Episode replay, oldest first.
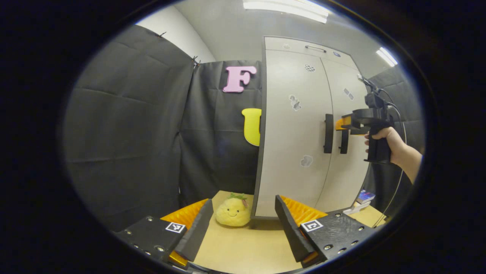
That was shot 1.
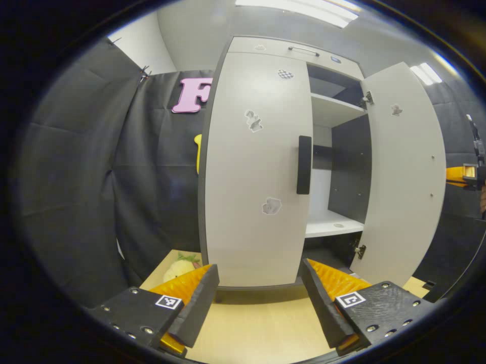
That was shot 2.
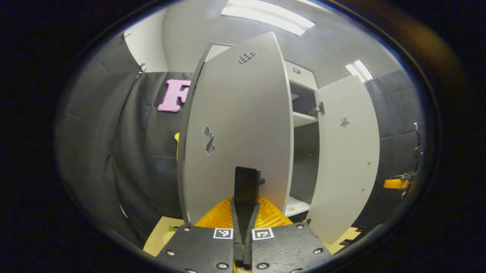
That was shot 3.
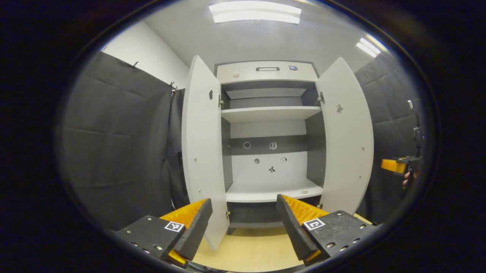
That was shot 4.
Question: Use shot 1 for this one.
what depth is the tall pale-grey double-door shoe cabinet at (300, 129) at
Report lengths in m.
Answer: The depth is 0.372m.

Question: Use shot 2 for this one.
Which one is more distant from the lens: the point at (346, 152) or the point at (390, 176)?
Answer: the point at (346, 152)

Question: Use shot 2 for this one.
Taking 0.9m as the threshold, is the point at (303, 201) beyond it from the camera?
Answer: No

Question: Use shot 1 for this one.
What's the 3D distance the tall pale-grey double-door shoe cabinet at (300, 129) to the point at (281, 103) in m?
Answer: roughly 0.117m

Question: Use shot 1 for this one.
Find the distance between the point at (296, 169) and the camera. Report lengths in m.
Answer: That's 0.379m.

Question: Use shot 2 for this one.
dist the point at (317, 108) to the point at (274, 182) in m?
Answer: roughly 0.356m

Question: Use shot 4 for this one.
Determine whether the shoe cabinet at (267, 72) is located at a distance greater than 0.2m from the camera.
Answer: Yes

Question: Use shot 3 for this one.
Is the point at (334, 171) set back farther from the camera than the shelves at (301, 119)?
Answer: No

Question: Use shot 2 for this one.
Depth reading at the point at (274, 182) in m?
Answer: Approximately 0.365m.

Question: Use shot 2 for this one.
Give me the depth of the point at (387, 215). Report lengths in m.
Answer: Estimated at 0.315m.

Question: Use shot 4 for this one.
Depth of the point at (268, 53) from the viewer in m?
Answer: The camera is 1.553m from the point at (268, 53).

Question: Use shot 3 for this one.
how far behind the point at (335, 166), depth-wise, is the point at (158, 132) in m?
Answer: The gap is 0.300m.

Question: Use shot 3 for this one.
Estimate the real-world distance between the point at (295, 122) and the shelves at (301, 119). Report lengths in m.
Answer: Close to 0.057m.

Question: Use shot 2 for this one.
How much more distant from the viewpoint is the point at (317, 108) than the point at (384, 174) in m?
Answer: I'd say 0.120m.

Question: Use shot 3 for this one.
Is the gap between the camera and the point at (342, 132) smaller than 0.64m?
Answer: Yes

